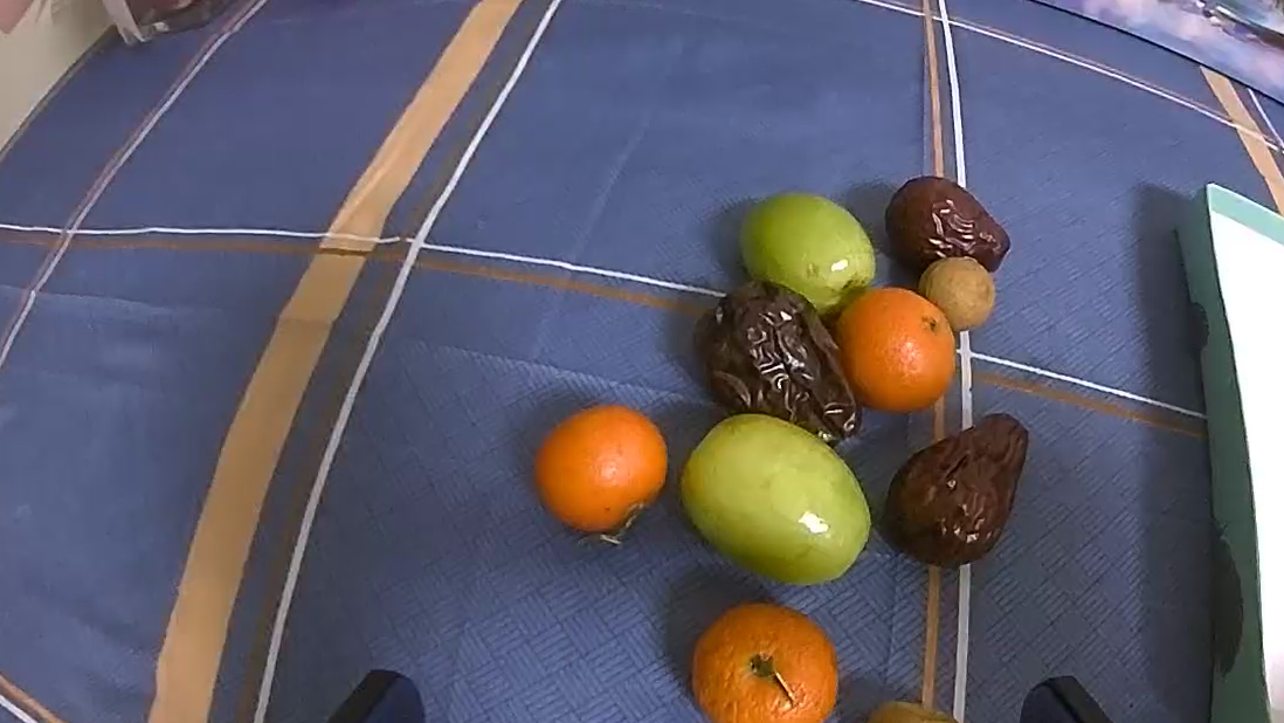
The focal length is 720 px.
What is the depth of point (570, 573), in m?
0.197
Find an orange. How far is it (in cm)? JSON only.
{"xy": [764, 669], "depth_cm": 16.4}
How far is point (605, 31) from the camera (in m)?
0.303
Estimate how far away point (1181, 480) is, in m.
0.218
